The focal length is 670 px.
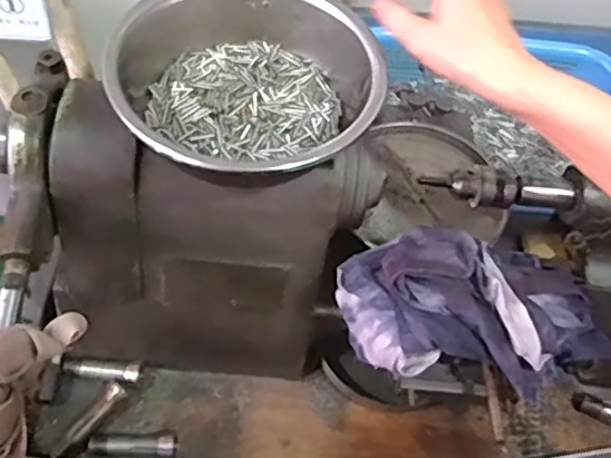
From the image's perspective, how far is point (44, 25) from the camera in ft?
1.962

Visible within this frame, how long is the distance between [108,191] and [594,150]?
0.318 m

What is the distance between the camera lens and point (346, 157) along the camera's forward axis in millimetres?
480

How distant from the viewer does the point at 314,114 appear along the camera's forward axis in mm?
470

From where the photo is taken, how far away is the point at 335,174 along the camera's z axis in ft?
1.573

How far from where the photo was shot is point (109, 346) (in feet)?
2.169

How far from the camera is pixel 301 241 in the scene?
0.516 meters

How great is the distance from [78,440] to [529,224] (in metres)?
0.456

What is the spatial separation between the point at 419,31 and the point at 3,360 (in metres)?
0.329

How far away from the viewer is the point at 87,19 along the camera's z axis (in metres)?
1.085

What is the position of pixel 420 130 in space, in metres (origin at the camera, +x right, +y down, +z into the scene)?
(0.109, -0.095, 0.636)

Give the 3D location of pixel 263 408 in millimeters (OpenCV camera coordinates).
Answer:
(-41, 165, 659)

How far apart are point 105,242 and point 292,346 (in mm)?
206

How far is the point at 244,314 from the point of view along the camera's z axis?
587 mm

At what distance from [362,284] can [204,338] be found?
0.610ft

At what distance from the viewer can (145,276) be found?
555mm

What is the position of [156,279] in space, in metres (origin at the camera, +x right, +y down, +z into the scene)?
(-0.123, 0.039, 0.555)

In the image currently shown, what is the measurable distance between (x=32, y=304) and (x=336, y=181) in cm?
34.7
